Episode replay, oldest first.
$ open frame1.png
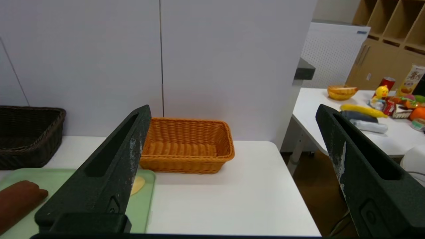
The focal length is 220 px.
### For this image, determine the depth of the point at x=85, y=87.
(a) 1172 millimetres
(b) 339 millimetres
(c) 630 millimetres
(c)

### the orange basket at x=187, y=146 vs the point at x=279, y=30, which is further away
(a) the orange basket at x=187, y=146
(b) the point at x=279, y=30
(a)

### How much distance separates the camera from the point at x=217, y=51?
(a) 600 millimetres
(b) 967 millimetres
(a)

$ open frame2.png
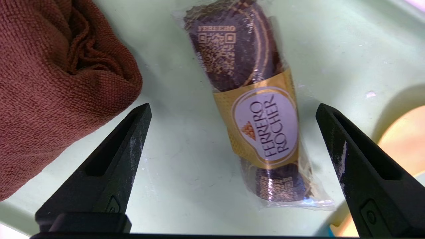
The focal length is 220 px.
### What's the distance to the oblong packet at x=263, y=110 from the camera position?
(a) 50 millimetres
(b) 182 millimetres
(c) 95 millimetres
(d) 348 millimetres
(c)

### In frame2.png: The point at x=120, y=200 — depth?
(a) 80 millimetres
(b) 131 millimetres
(a)

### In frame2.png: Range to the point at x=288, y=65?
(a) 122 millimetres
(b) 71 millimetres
(a)

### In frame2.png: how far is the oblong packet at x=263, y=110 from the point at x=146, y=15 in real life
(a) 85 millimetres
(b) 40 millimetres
(a)

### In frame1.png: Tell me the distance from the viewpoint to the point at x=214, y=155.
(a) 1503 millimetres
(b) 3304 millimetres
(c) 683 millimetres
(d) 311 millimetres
(c)

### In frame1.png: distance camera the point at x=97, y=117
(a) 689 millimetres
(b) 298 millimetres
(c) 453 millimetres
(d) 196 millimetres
(a)

